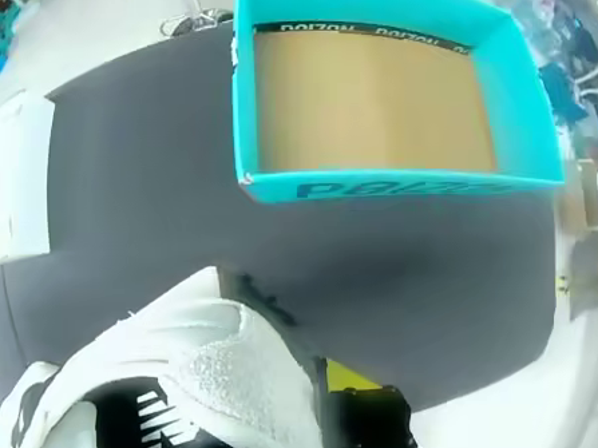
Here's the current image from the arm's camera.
Relative to the camera, the surface at (305,193) sits at a depth of 32.1 cm.
The distance between the lens and the surface at (262,110) is 37.7 cm.
The depth of the surface at (138,134) exceeds that of the surface at (344,177) by 13.9 cm.
The image puts the surface at (519,96) at a depth of 30.1 cm.
As the crow flies, the surface at (143,232) to the surface at (344,177) is 30.6 cm.
In camera coordinates, the surface at (143,232) has a depth of 37.7 cm.
